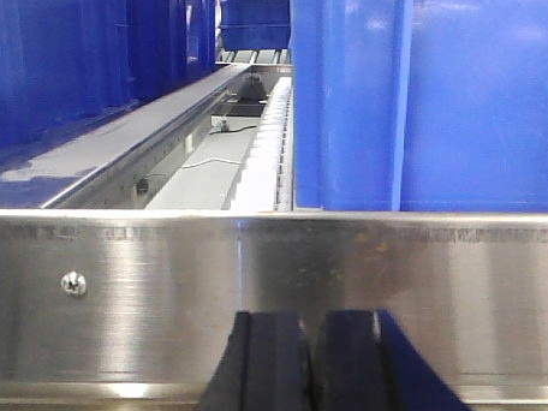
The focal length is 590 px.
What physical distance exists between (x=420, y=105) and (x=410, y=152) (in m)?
0.018

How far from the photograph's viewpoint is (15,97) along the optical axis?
0.379 m

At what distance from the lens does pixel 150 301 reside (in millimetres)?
221

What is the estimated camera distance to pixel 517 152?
223 mm

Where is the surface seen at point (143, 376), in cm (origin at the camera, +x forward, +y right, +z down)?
(22.7, -4.8, 6.4)

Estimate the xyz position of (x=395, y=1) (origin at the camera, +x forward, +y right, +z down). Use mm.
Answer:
(204, 42, -71)

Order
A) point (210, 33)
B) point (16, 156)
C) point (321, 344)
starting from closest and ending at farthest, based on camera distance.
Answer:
1. point (321, 344)
2. point (16, 156)
3. point (210, 33)

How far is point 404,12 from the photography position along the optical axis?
0.202m

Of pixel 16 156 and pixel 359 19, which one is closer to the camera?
pixel 359 19

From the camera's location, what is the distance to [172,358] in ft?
0.739

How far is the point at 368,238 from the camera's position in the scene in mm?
219

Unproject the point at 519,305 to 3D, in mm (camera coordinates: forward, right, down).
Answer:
(218, 91, 37)

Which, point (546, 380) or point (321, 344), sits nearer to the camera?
point (321, 344)

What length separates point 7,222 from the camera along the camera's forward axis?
0.219 metres

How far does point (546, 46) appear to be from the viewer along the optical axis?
0.211 m

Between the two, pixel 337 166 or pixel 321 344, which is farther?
pixel 337 166

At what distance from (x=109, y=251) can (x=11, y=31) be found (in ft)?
0.713

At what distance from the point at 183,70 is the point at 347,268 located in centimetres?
63.3

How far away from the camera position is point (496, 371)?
0.222 metres

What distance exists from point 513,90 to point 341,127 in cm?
6.5

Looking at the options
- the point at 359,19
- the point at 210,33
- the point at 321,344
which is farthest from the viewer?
the point at 210,33

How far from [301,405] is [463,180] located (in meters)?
0.162

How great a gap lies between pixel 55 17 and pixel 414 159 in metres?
0.323
